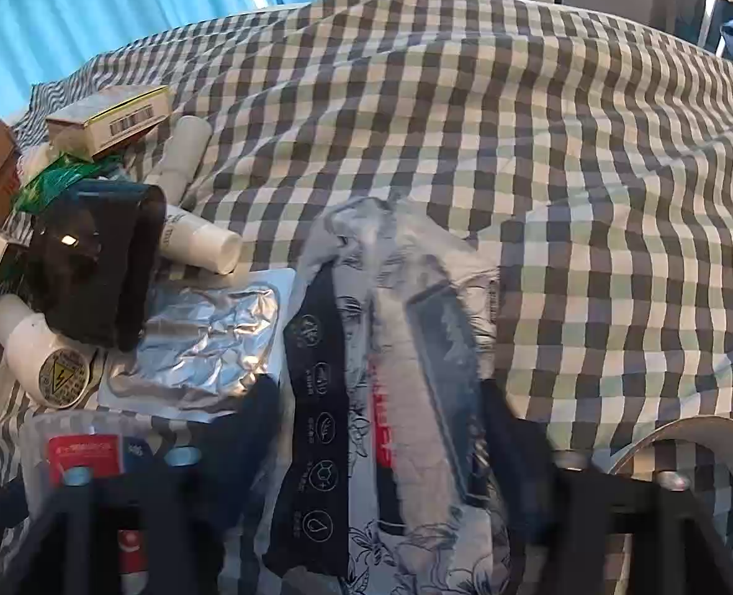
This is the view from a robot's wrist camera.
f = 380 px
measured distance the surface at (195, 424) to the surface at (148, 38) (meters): 0.455
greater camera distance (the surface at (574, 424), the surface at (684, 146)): surface at (684, 146)
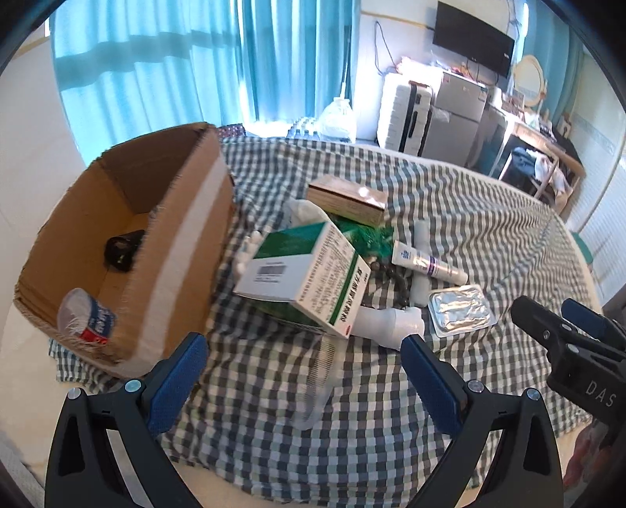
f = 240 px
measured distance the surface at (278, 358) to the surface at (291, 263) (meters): 0.100
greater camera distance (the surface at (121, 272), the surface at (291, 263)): surface at (121, 272)
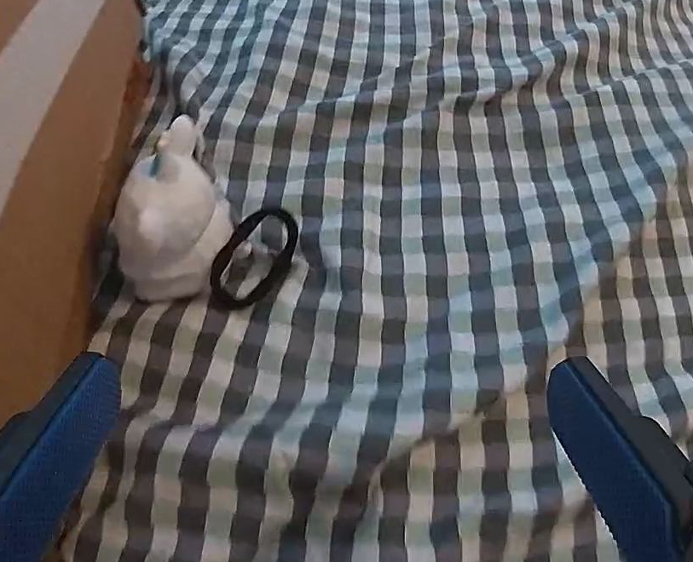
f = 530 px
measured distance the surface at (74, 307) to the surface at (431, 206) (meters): 0.158
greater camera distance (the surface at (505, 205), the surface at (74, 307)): surface at (505, 205)
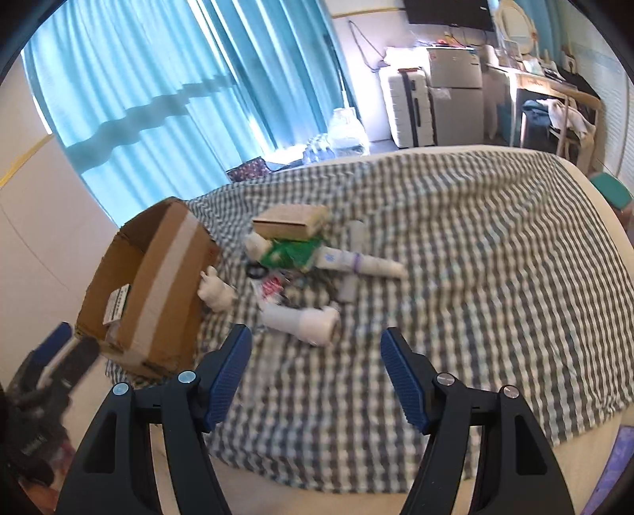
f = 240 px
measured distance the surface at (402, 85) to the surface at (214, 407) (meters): 1.720
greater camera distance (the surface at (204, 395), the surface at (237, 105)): surface at (237, 105)
